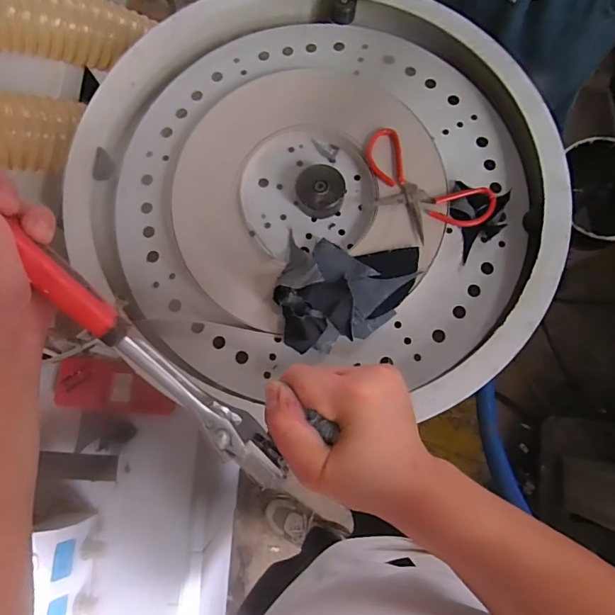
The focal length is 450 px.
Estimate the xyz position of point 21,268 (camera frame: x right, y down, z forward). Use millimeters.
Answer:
(-146, -20, 228)

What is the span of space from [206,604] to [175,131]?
936 mm

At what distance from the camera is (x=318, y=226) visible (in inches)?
24.51

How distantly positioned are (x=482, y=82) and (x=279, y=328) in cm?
45.4

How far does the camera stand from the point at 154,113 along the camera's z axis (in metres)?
0.67

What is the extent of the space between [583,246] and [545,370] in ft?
1.29

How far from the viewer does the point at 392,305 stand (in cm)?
57.4

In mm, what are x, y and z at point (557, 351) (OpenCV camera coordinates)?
(783, 137, 1406)

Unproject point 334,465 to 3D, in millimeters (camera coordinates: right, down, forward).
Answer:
(16, 97, 277)

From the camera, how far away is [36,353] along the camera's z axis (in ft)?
0.83

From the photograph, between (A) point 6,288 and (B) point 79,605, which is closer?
(A) point 6,288

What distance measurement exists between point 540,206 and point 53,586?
943 millimetres

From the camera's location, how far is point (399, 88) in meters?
0.66

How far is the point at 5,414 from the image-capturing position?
0.766 feet

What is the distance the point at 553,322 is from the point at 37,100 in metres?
1.42

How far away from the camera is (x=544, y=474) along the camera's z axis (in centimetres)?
123.7

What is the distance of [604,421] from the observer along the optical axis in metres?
1.20

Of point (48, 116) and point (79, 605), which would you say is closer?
point (48, 116)

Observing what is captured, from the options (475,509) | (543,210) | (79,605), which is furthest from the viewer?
(79,605)

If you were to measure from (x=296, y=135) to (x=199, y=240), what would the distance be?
8.05 inches

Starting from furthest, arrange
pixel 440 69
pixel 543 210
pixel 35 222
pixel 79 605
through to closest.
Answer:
pixel 79 605 → pixel 440 69 → pixel 543 210 → pixel 35 222

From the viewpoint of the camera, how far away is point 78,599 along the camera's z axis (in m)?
0.80

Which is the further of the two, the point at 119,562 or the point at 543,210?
the point at 119,562
